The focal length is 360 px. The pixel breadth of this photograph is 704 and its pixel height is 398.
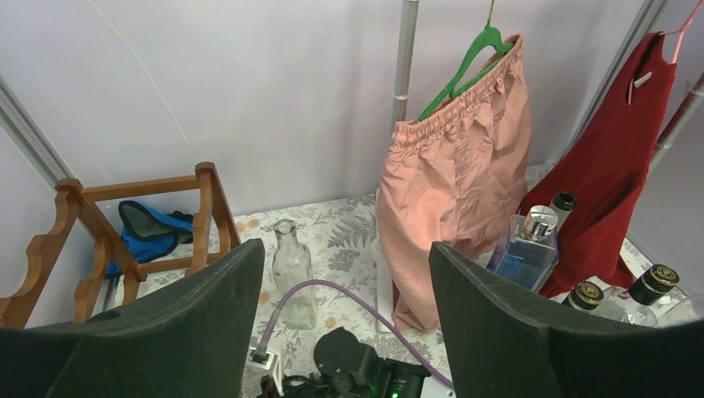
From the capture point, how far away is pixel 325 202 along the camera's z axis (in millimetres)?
890

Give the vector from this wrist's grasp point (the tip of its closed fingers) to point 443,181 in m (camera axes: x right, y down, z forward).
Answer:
(0.128, -0.049, 0.350)

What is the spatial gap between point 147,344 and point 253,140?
0.697 m

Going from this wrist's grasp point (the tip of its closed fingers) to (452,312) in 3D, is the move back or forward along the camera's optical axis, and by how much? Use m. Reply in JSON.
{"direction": "back", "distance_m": 0.032}

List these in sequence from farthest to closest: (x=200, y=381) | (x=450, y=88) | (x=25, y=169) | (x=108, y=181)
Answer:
1. (x=108, y=181)
2. (x=25, y=169)
3. (x=450, y=88)
4. (x=200, y=381)

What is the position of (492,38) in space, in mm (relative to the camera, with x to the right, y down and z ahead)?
(188, -223, 480)

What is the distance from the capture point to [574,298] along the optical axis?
42.6 centimetres

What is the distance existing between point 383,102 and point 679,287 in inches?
30.04

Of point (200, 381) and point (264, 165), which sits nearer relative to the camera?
point (200, 381)

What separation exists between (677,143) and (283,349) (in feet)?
2.918

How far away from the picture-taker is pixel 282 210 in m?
0.869

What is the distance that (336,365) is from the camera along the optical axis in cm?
39.4

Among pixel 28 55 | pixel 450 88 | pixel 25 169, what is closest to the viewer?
pixel 450 88

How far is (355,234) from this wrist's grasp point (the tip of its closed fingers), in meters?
0.670

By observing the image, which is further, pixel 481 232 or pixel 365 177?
pixel 365 177

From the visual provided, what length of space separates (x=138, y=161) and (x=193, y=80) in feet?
0.686

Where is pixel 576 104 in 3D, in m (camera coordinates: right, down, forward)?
(0.568, -0.250, 0.902)

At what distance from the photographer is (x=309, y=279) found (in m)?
0.565

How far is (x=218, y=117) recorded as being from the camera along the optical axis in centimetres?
66.8

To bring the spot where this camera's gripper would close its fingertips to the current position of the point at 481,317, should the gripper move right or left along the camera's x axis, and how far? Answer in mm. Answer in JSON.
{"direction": "right", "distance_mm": 35}

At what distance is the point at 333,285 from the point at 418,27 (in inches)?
20.38

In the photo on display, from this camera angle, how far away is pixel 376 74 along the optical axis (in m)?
0.694

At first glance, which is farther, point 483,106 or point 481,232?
point 481,232

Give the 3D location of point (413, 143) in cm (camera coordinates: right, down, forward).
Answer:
(7.1, -7.1, 42.7)

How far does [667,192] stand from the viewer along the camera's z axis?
2.515 feet

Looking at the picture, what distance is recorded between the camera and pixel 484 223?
2.437 feet

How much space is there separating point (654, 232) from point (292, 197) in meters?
0.844
